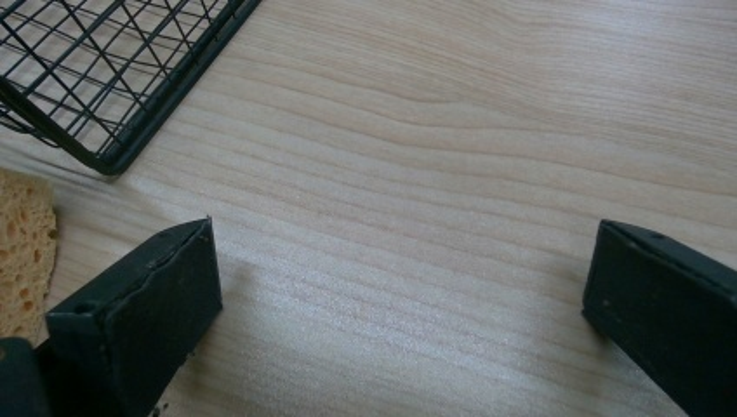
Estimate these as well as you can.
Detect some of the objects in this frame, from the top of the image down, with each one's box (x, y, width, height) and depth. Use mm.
- black wire basket: [0, 0, 261, 175]; 128 mm
- yellow sponge: [0, 169, 56, 173]; 95 mm

